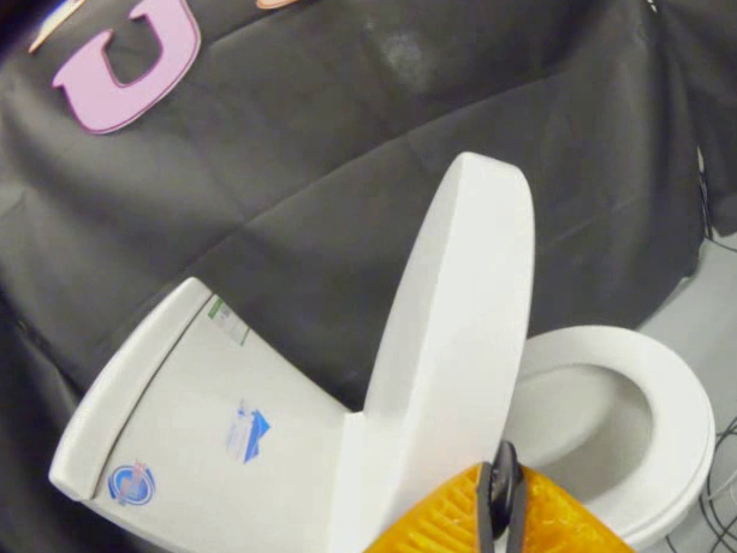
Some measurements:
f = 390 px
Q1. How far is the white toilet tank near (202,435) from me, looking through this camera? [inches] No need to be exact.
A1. 14 in

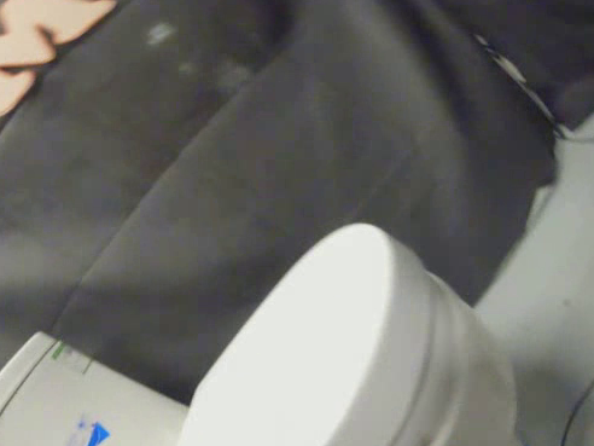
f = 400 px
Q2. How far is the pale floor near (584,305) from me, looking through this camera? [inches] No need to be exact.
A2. 20 in

